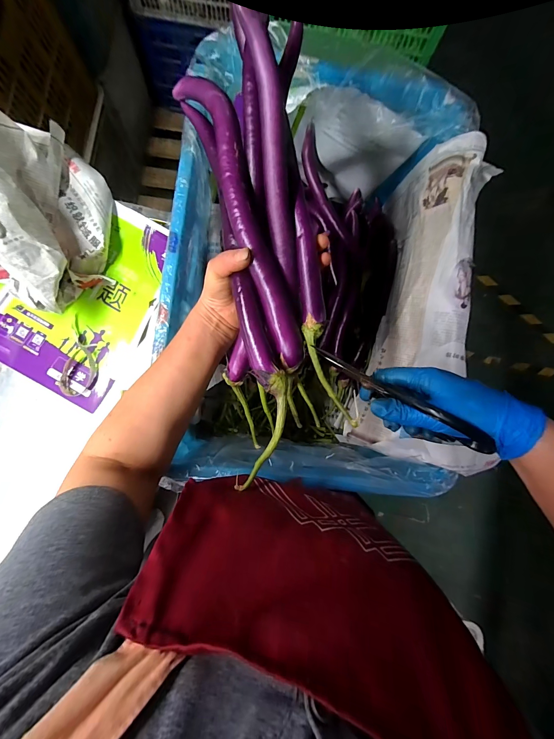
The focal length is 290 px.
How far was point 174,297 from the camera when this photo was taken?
392 millimetres

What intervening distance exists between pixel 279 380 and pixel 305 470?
0.16 metres

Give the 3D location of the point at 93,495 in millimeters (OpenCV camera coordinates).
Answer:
(-151, 104, 242)

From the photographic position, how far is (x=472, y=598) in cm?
125.4

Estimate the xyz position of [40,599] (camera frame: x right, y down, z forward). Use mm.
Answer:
(-134, 130, 166)

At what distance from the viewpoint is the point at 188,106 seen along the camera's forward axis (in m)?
0.32

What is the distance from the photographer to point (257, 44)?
23.8 centimetres

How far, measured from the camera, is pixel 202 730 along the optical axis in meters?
0.13

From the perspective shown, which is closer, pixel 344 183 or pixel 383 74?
pixel 383 74

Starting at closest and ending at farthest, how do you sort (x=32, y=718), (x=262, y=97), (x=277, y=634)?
(x=32, y=718) < (x=277, y=634) < (x=262, y=97)

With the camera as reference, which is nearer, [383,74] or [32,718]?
[32,718]

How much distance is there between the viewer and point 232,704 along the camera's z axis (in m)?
0.14

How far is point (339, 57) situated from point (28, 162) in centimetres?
46.8

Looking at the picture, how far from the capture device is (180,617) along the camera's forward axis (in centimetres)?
16.5

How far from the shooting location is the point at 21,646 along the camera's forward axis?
14.5 cm

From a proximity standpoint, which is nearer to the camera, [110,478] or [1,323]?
[110,478]

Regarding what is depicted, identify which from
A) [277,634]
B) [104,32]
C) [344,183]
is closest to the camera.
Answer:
[277,634]

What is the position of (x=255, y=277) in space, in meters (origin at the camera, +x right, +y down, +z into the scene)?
(-0.021, -0.091, 0.293)

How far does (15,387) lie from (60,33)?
911 mm

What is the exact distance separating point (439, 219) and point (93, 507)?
1.819 ft

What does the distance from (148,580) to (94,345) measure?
1.286 ft

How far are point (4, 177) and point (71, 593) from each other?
46.4 cm

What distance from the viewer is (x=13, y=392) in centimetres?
46.1
